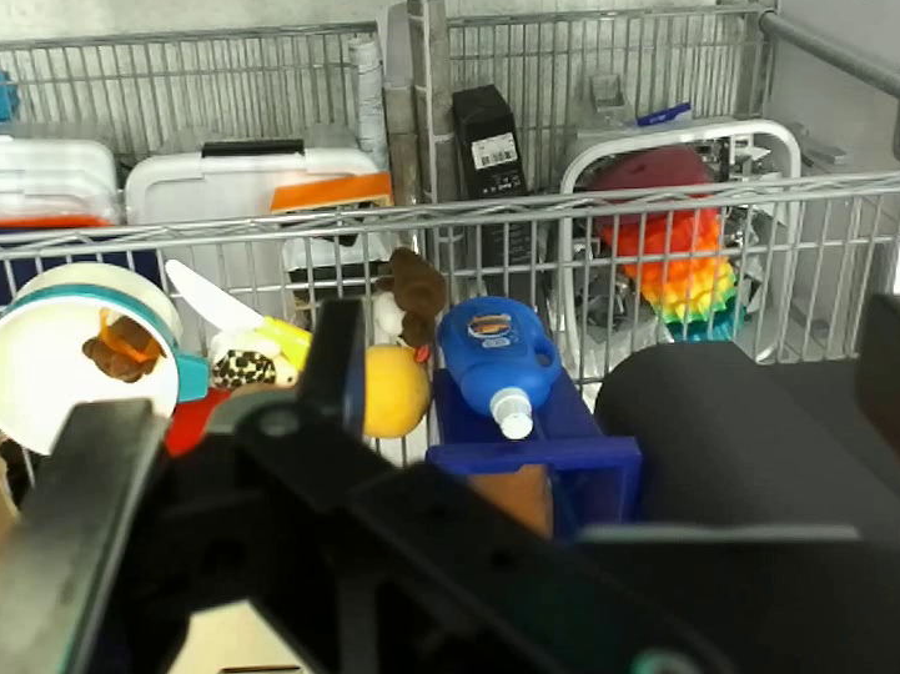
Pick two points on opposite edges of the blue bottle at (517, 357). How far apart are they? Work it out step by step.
Physical size: about 7.0 cm
Edge pixels: (459, 388), (549, 340)
Size in the image = sqrt((549 - 459)^2 + (388 - 340)^2) = 102 px
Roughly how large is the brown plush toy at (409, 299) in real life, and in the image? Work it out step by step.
Physical size: about 5.8 cm
Edge pixels: (393, 340), (425, 261)
Size in the image = sqrt((425 - 393)^2 + (340 - 261)^2) = 85 px
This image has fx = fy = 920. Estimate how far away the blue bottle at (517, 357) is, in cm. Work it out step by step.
Distance from the camera = focal length * physical size / size in the image = 920 * 7.0 / 102 = 63.1 cm
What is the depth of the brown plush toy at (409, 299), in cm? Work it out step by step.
Distance from the camera = focal length * physical size / size in the image = 920 * 5.8 / 85 = 62.8 cm
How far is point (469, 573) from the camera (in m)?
0.082
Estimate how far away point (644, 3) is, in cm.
131.3
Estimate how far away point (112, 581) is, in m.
0.088
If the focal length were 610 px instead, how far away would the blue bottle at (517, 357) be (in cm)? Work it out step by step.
Distance from the camera = focal length * physical size / size in the image = 610 * 7.0 / 102 = 41.9 cm
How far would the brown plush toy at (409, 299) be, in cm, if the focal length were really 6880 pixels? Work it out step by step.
Distance from the camera = focal length * physical size / size in the image = 6880 * 5.8 / 85 = 469.5 cm
